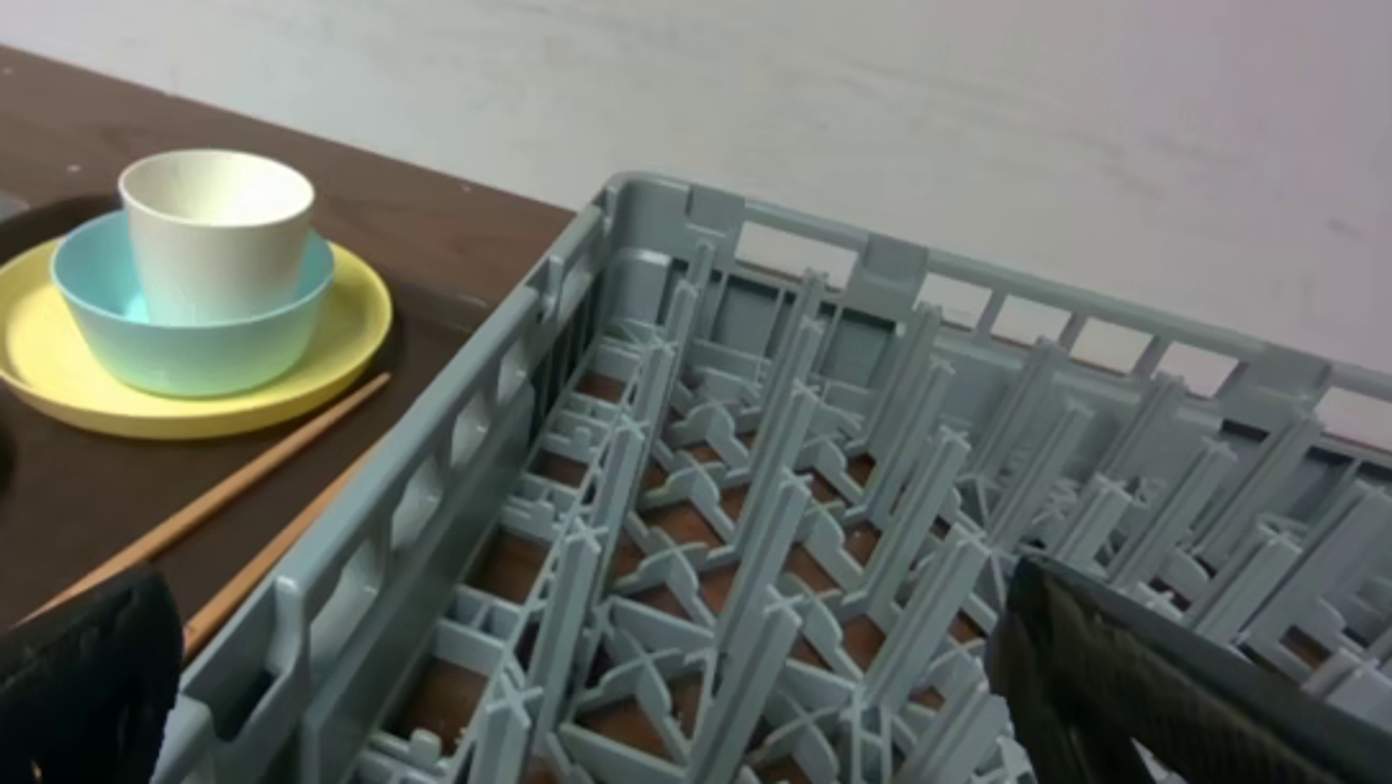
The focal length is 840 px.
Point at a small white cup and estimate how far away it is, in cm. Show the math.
Position in the image: (211, 281)
Opposite edges: (132, 236), (306, 236)
Apparent size = 306 - 132 = 174 px
Real size ~ 6.7 cm
Distance from the camera = focal length * real size / apparent size = 840 * 6.7 / 174 = 32.3 cm
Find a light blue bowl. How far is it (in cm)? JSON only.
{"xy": [196, 361], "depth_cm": 34.7}
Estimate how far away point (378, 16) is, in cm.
61.9
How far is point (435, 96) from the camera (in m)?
0.63
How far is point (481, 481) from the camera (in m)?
0.30
